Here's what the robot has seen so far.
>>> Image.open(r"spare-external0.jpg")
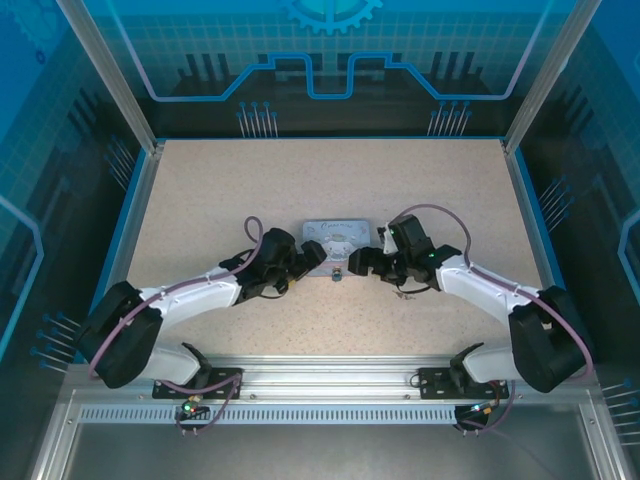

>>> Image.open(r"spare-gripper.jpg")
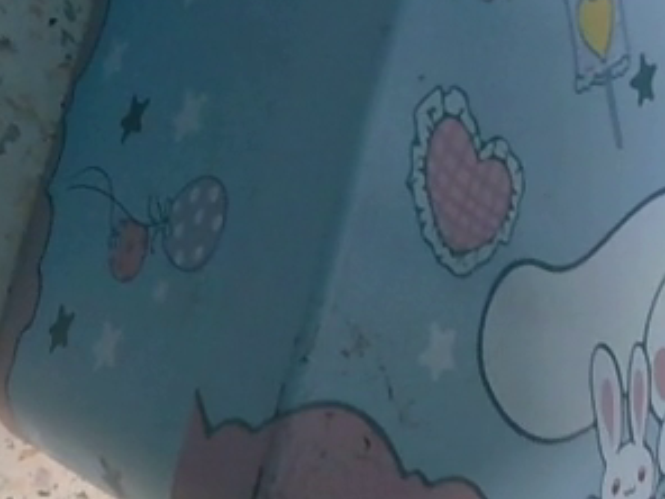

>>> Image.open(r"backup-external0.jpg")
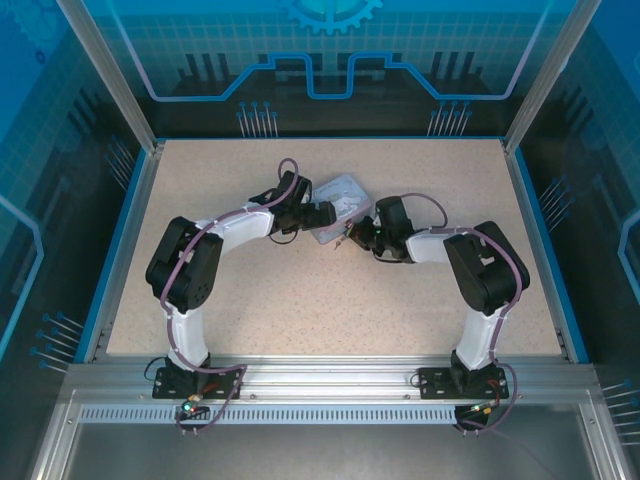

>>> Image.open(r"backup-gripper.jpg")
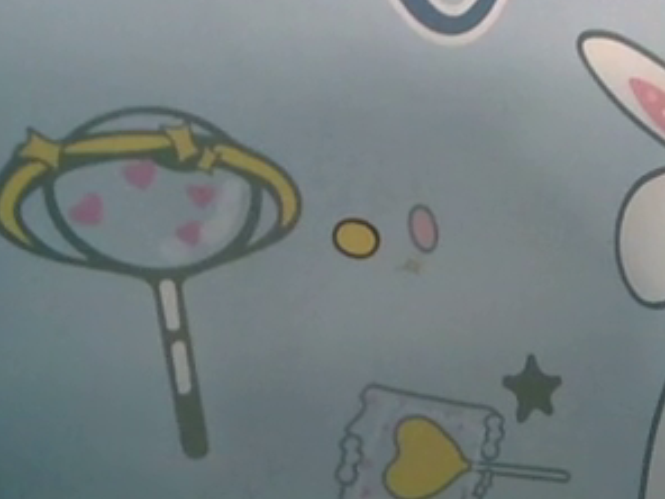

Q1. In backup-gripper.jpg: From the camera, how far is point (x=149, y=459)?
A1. 3 inches

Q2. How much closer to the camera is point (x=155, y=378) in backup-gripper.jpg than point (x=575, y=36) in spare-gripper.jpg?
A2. 1 inch

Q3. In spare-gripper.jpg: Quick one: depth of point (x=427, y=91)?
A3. 3 inches

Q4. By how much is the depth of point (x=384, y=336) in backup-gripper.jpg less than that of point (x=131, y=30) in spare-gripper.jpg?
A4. 2 inches

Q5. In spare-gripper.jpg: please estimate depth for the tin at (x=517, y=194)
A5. 4 inches

